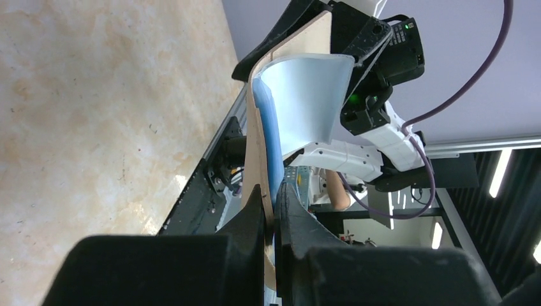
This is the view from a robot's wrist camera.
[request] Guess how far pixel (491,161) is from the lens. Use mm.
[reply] About 3481 millimeters from the camera.
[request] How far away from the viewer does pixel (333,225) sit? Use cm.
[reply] Approximately 440.6 centimeters.
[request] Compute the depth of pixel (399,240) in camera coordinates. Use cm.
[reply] The depth is 441.1 centimeters.
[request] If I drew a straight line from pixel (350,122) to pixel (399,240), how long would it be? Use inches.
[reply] Somewhere around 184.1 inches.
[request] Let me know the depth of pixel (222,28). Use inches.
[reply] 24.5 inches from the camera.
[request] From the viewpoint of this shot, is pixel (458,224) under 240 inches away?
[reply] yes
